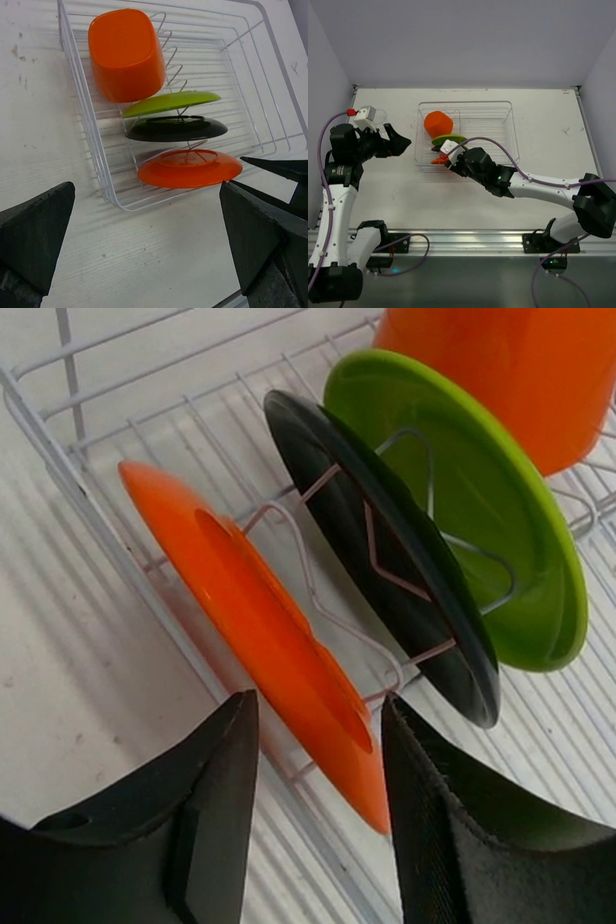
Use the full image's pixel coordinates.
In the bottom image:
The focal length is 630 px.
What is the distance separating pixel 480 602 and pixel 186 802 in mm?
201

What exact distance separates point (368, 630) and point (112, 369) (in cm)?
18.1

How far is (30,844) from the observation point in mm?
43

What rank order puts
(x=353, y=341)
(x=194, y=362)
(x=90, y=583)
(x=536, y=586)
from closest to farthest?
(x=536, y=586) → (x=90, y=583) → (x=194, y=362) → (x=353, y=341)

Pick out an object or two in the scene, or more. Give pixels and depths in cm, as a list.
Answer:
- orange faceted plastic cup (514,329): 23.2 cm

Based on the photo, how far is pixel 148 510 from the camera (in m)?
0.160

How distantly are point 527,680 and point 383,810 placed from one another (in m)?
0.198

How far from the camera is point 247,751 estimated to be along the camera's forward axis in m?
0.133

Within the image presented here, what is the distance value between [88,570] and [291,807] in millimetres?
139

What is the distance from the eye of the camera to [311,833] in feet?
0.911

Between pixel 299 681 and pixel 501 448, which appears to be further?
pixel 501 448

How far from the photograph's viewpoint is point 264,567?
0.180m

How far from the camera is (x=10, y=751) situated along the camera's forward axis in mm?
251

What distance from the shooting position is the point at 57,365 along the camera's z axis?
0.298m

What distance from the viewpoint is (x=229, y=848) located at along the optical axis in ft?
0.366

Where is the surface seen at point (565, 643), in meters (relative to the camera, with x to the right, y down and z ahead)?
(0.094, 0.010, 0.225)

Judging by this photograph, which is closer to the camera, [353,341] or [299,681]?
[299,681]

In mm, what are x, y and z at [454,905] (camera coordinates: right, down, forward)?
(16, 31, 67)
